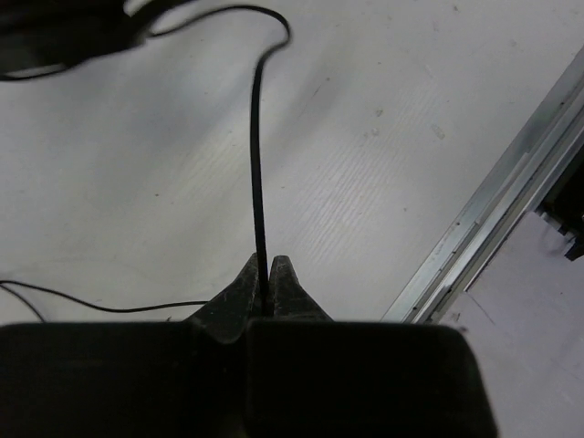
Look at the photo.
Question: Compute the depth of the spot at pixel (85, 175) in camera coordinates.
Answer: 26.9 cm

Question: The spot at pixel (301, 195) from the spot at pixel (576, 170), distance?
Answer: 23.4 cm

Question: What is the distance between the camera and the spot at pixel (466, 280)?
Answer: 31.0 cm

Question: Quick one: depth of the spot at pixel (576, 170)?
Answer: 29.9 cm

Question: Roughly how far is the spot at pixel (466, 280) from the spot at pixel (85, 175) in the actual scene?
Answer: 32.3 cm

